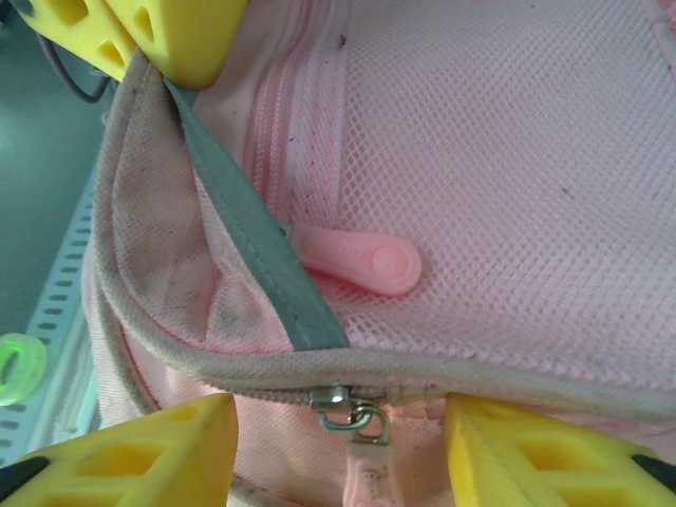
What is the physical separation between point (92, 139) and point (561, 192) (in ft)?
1.281

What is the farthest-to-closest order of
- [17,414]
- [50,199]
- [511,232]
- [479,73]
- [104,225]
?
1. [50,199]
2. [17,414]
3. [479,73]
4. [511,232]
5. [104,225]

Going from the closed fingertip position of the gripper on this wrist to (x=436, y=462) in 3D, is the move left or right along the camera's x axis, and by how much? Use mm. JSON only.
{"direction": "right", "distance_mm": 22}

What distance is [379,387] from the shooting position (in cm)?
7.5

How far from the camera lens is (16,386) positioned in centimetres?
27.5

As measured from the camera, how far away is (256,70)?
0.117m

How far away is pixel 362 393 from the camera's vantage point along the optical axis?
7.7cm

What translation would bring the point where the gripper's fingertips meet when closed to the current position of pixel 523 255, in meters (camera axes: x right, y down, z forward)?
(0.044, -0.036, 0.007)

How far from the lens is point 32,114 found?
1.344 feet

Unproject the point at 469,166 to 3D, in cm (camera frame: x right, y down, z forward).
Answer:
(3.6, -2.5, 11.3)

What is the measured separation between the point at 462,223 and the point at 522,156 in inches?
1.11

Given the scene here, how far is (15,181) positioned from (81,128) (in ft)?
0.250

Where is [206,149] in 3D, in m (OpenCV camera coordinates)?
(-0.029, -0.024, 0.091)

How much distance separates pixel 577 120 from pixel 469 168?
0.119ft

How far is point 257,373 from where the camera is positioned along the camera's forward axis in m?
0.075

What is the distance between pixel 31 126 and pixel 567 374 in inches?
19.59

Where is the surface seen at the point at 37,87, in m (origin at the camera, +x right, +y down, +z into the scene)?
(-0.313, -0.178, 0.428)

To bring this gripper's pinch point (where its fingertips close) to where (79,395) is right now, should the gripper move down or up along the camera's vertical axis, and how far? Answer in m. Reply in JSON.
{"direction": "down", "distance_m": 0.053}

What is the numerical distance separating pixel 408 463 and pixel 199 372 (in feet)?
0.168

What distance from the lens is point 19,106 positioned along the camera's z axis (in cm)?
42.2

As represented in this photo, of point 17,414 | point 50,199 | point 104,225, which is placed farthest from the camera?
point 50,199

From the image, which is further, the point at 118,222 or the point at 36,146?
the point at 36,146

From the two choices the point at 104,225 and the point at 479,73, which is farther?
the point at 479,73

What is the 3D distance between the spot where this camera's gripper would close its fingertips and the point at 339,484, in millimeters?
18

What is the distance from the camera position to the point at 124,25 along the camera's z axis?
0.312 feet

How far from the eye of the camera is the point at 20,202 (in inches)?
14.19

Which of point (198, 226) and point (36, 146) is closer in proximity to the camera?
point (198, 226)
